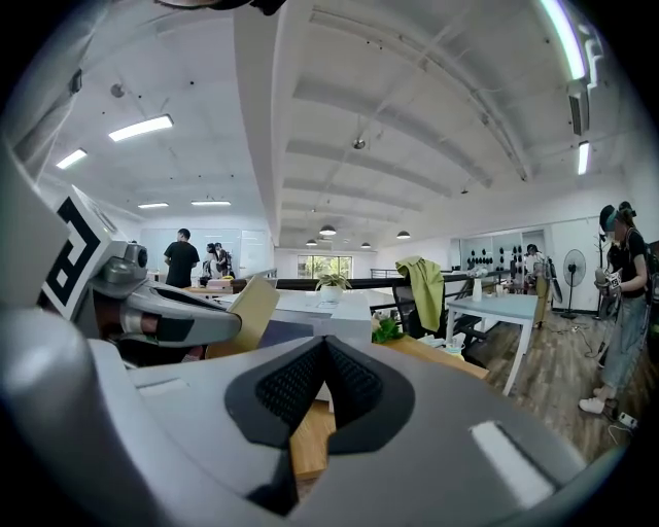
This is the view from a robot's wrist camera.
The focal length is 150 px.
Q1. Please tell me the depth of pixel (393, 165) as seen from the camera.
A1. roughly 341.5 centimetres

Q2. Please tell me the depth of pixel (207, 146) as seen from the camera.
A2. roughly 241.5 centimetres

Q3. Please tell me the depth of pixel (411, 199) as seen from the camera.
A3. roughly 497.1 centimetres

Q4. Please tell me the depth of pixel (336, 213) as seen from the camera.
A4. roughly 555.8 centimetres

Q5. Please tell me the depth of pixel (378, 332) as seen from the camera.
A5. roughly 66.2 centimetres

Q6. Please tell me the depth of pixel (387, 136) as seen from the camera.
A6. roughly 247.6 centimetres

